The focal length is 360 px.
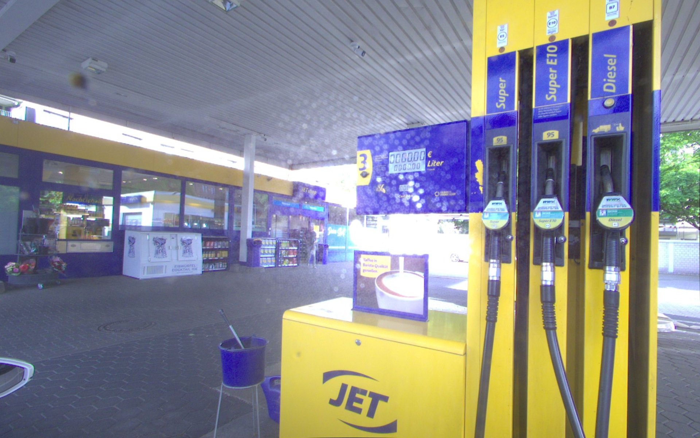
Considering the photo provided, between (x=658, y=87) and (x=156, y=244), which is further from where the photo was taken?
(x=156, y=244)

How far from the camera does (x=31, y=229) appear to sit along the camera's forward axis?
293 inches

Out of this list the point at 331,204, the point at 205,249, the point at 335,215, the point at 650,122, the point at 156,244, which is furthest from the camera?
the point at 335,215

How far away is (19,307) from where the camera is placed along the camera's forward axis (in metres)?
5.95

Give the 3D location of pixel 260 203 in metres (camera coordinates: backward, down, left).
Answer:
(-19.18, -1.14, 4.82)

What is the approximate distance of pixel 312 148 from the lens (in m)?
14.3

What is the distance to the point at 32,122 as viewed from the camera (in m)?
8.14

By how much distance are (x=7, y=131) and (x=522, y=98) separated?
10.5m

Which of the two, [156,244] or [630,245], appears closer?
[630,245]

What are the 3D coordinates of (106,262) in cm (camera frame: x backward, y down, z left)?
(-952, 93, 649)

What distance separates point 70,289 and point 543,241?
29.6 ft

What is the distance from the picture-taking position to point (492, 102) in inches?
46.0

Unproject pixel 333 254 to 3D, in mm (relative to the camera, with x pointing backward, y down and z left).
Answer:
(-18148, 1425, 841)

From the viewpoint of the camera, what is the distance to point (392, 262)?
2081 cm

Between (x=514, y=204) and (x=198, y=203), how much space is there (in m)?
18.0

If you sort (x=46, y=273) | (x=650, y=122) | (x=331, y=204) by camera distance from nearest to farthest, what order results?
(x=650, y=122)
(x=46, y=273)
(x=331, y=204)

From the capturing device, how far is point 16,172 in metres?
8.01

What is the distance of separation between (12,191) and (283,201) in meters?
8.53

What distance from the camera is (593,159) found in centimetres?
108

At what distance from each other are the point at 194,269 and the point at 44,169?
423 cm

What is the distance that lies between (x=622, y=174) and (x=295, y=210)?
14.9 metres

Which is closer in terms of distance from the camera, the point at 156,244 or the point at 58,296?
the point at 58,296

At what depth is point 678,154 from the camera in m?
1.09
